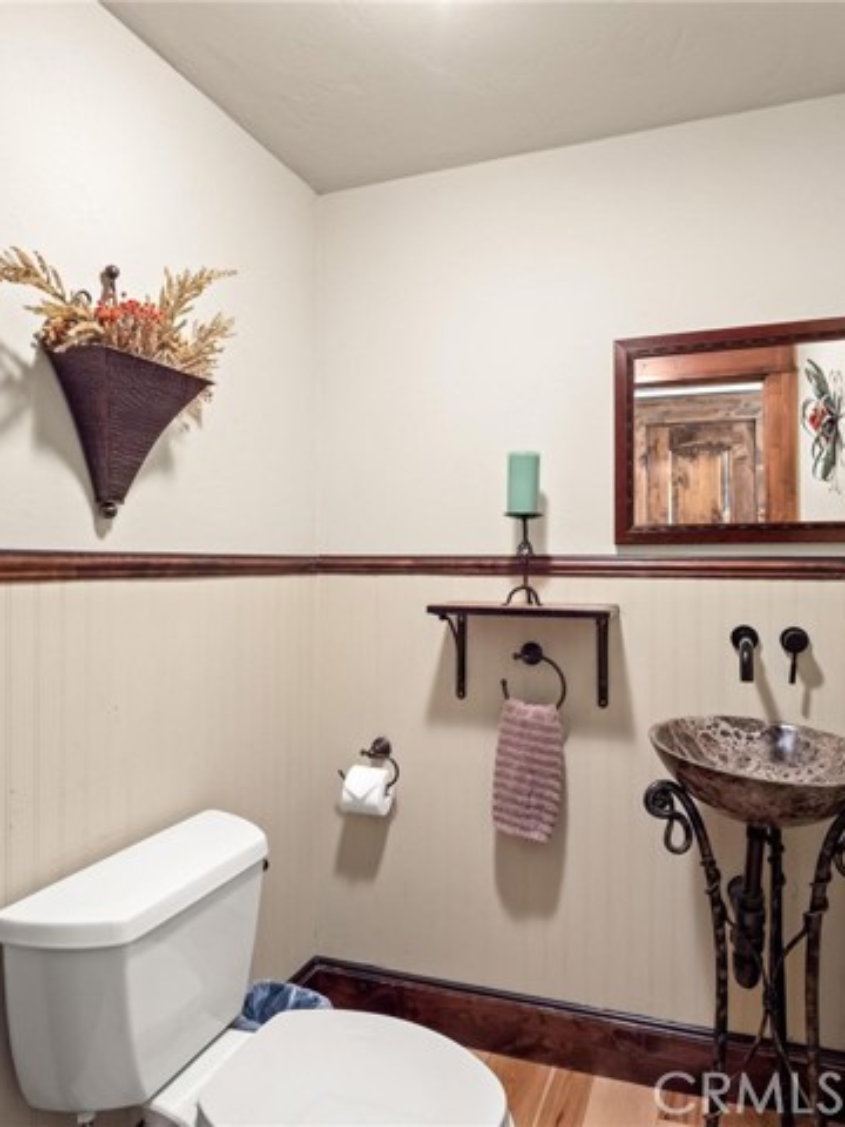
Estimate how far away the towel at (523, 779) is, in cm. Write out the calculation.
Opposite edges: (534, 703), (523, 841)
Real span: about 35.0 cm
Span in pixels = sqrt((534 - 523)^2 + (841 - 703)^2) = 138 px
Focal length: about 690 px
Depth = focal length * real span / span in pixels = 690 * 35.0 / 138 = 175.0 cm
